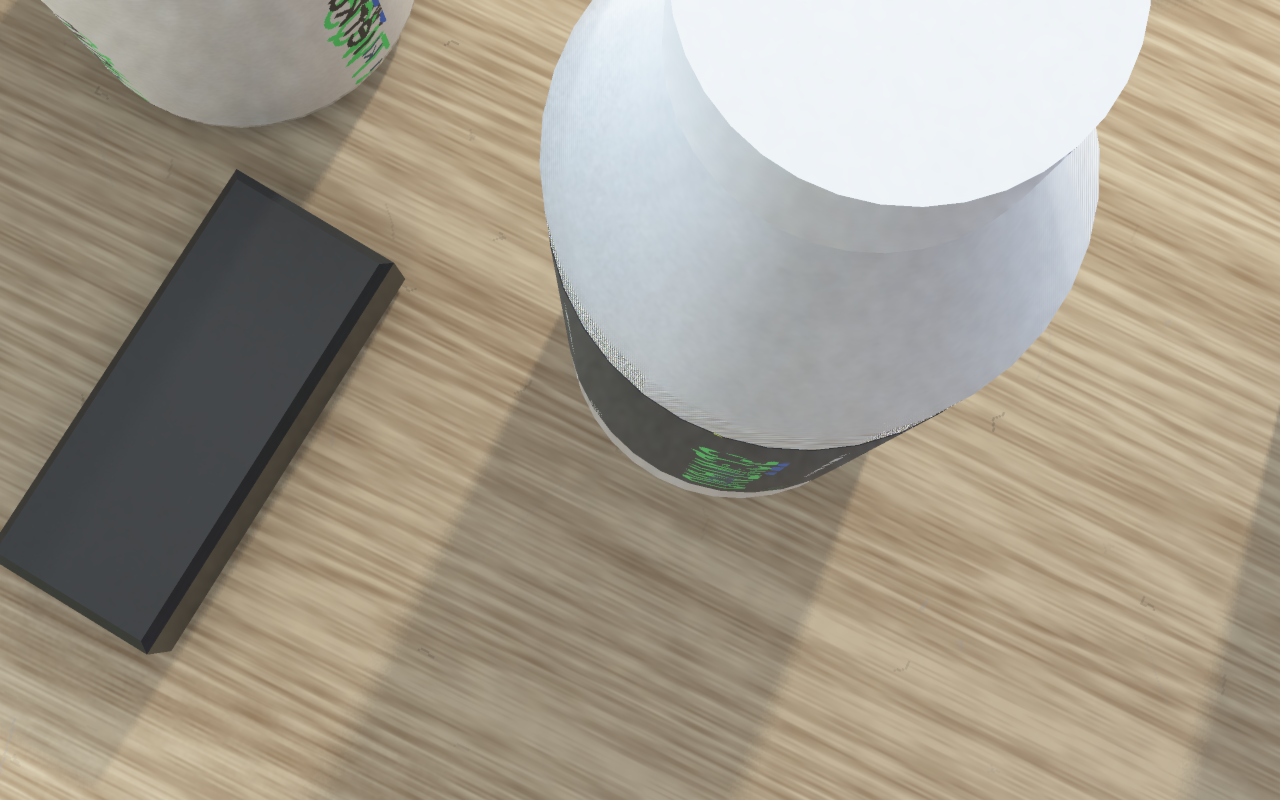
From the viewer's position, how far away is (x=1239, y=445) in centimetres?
22.8

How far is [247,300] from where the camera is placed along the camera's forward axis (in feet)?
0.701

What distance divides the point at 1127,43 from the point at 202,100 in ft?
0.502

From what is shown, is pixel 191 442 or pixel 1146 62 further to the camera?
pixel 1146 62

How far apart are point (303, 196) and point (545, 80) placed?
0.041 metres

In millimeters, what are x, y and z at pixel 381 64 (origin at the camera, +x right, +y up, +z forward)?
(-40, 51, 233)

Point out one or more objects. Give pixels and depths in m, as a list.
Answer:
- bottle [816,215]: 0.098 m

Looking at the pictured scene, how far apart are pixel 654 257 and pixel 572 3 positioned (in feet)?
0.409

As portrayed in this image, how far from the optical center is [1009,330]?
0.127 m

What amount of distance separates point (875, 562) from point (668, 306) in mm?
111

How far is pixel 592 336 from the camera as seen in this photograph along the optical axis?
0.145 meters

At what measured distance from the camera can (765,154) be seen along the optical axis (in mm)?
93

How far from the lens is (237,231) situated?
0.705ft

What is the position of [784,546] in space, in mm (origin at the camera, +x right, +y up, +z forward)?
(21, -22, 225)

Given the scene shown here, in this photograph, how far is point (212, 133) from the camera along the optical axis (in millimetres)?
231

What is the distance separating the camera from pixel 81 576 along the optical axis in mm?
209
